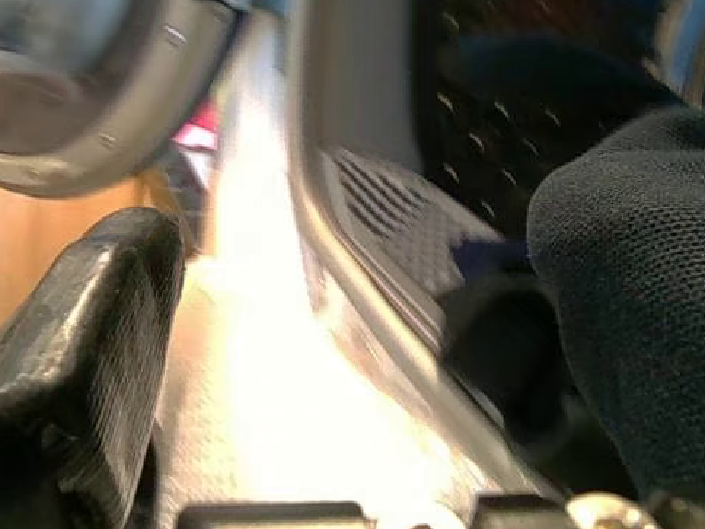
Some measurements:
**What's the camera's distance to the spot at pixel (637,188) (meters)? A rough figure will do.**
0.09 m

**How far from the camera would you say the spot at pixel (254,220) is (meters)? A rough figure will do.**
0.35 m

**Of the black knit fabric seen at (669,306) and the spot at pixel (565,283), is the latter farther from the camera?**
yep

